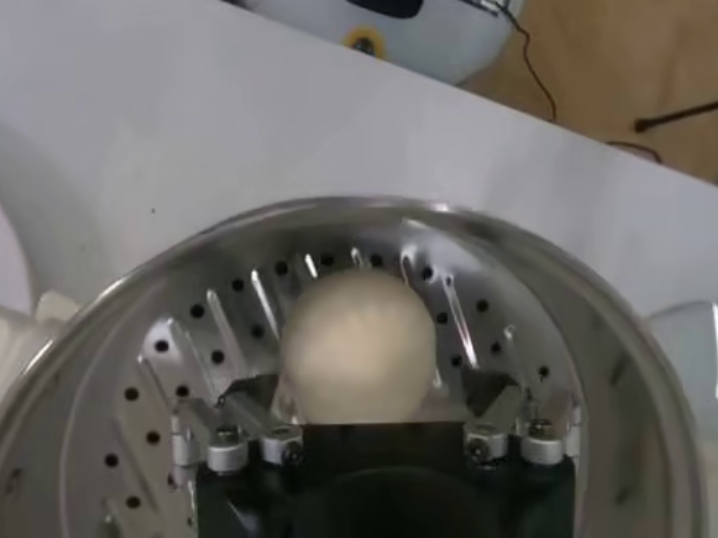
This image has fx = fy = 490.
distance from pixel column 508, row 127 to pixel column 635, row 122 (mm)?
about 1076 millimeters
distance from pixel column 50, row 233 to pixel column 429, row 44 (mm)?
about 756 millimeters
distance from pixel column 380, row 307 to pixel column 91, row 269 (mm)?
about 265 millimeters
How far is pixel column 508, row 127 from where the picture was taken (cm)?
about 40.4 centimeters
